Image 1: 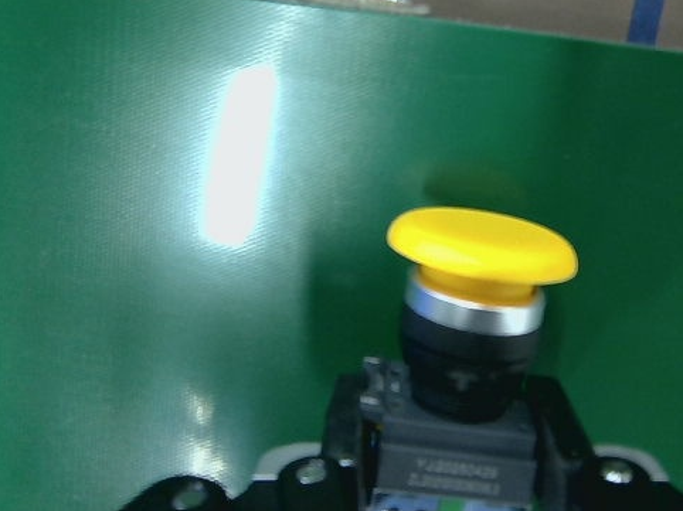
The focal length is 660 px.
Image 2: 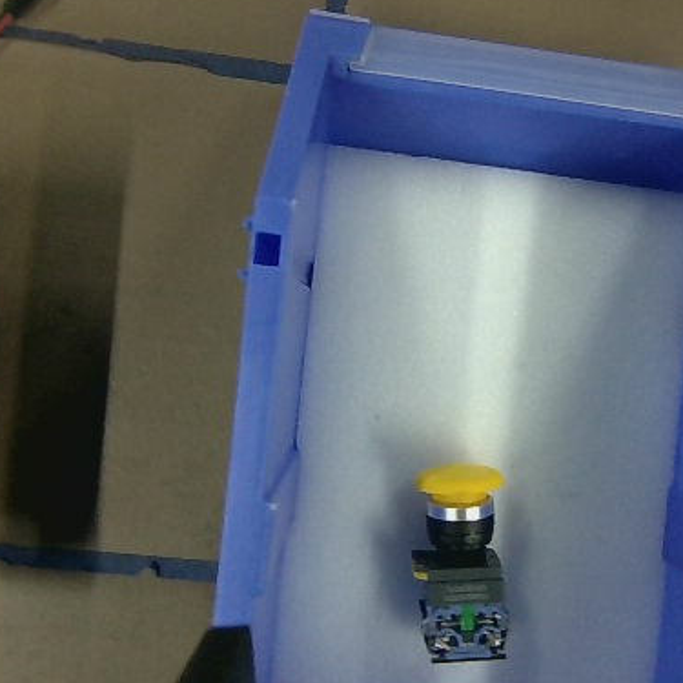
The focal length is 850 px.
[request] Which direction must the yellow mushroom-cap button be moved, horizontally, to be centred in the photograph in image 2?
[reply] left
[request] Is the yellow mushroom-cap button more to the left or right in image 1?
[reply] right
